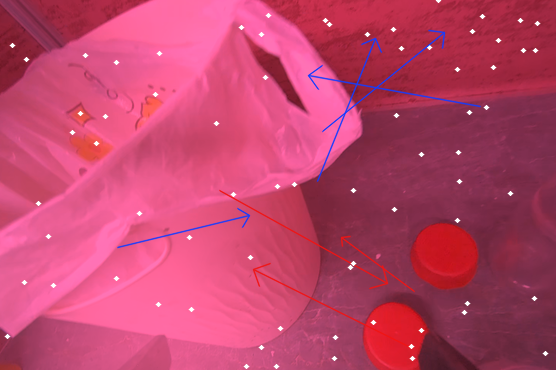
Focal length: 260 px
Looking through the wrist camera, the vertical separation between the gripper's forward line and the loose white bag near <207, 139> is six centimetres up.
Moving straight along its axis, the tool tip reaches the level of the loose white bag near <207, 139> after six centimetres.
